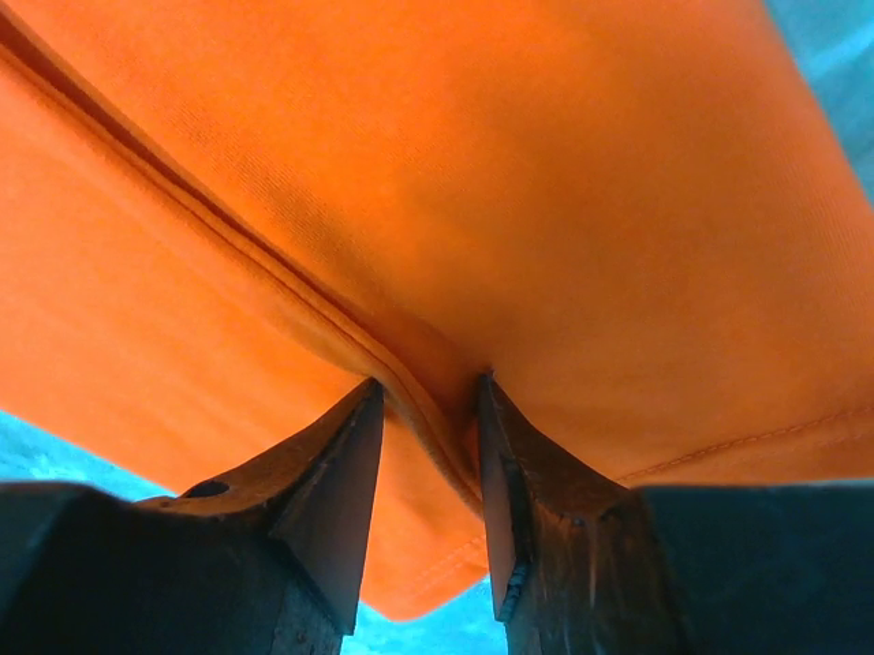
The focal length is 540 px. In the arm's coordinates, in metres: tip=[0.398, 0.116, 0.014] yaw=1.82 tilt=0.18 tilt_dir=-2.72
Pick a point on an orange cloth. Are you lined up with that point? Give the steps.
Orange cloth: at (271, 204)
Where the gripper would land: (428, 391)
Offset right in the image ≈ -0.031 m
Offset up in the image ≈ 0.056 m
Image right, in the arm's axes = (cos(yaw), sin(yaw)) = (cos(1.82), sin(1.82)) = (-0.247, 0.969)
Image up, in the arm's axes = (-sin(yaw), cos(yaw)) = (-0.969, -0.247)
Move = offset right × image right + offset up × image up = -0.031 × (-0.247, 0.969) + 0.056 × (-0.969, -0.247) = (-0.047, -0.044) m
Goal = tip + move = (0.398, 0.116) + (-0.047, -0.044) = (0.351, 0.072) m
Distance to move = √((-0.047)² + (-0.044)²) = 0.064 m
Lined up (within 0.02 m)? 0.064 ≥ 0.02, so no
